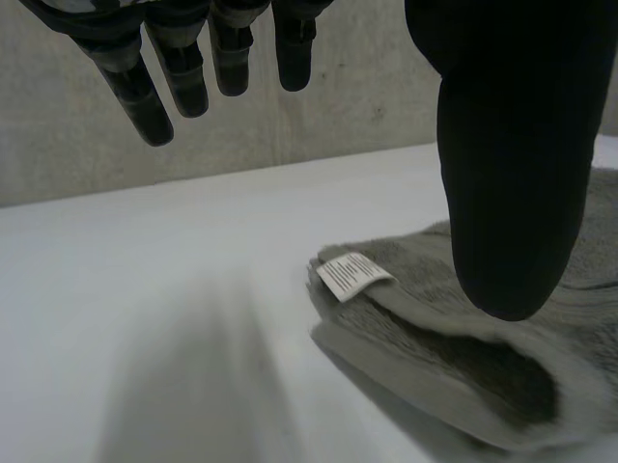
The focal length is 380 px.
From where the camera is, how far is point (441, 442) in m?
0.18

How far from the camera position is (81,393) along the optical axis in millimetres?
221

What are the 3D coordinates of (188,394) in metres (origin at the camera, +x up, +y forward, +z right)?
(-0.091, 0.214, -0.069)

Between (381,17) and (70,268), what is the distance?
64.5 cm

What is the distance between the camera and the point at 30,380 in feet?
0.77

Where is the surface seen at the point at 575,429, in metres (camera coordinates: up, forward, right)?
(-0.089, 0.172, 0.121)

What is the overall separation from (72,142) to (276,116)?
0.34 meters

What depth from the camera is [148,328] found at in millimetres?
274

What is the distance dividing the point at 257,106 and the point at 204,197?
8.30 inches

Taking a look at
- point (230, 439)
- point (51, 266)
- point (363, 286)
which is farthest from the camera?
point (51, 266)

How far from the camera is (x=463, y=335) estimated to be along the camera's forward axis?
0.22m

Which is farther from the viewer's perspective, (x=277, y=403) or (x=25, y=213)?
(x=25, y=213)

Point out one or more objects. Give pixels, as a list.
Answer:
- label (352, 275)

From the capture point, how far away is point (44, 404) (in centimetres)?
21.4

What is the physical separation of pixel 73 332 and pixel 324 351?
0.19 meters

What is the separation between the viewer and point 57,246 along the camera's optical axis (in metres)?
0.43

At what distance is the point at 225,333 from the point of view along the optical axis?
0.26 m

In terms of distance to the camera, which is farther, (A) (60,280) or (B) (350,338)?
(A) (60,280)
